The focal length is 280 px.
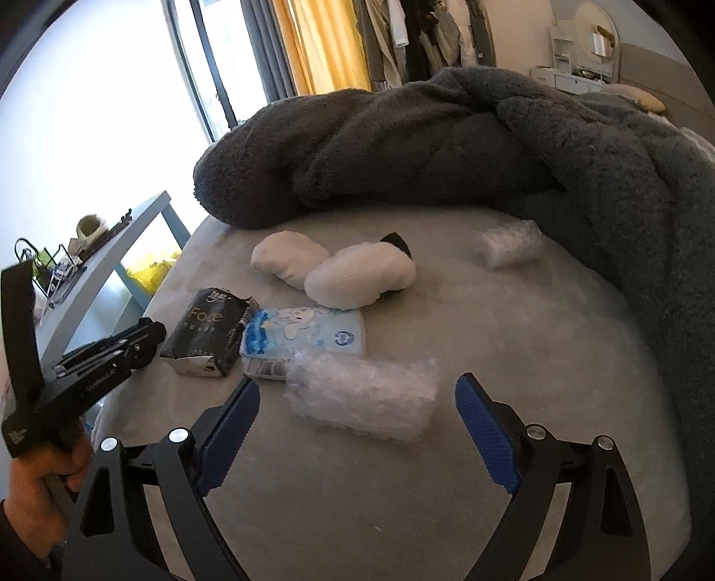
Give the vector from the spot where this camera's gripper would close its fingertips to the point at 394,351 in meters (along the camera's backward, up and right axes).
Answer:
(-0.031, 0.008, 0.021)

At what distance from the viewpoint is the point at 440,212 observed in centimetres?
26.8

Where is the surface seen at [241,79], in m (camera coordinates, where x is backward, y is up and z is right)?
(-1.466, 1.732, -0.895)

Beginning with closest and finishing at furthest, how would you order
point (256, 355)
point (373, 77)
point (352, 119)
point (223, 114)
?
1. point (256, 355)
2. point (352, 119)
3. point (373, 77)
4. point (223, 114)

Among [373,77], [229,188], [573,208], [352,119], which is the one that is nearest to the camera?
[573,208]

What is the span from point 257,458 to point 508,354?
5.99 inches

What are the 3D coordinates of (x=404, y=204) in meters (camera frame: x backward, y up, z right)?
(-0.283, 0.106, 0.051)

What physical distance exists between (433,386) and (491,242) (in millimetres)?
139

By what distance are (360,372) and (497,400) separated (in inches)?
2.99

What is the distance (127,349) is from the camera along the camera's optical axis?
152 millimetres

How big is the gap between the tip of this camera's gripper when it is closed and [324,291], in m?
0.07

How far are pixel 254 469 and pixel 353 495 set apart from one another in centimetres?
5.3

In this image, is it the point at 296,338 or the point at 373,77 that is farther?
the point at 373,77

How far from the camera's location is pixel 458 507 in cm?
9.0

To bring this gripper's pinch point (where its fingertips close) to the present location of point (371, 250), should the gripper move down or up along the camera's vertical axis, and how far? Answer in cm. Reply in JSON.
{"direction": "up", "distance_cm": 7.0}

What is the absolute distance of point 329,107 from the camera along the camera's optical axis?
24.2cm

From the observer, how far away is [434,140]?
0.736 feet

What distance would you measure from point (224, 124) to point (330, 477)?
2.49 metres

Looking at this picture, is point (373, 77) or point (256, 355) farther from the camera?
point (373, 77)

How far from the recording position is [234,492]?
0.350ft

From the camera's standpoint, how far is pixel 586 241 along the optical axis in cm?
17.3

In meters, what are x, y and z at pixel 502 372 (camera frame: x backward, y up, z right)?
(-0.135, -0.039, 0.081)

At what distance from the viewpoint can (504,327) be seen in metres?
0.16

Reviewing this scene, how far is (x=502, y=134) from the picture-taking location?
20.7cm

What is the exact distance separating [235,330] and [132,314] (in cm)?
126.2

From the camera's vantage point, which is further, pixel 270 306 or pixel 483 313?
pixel 270 306

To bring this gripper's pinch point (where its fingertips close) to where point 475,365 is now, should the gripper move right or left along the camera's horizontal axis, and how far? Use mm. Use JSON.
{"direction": "right", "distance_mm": 66}
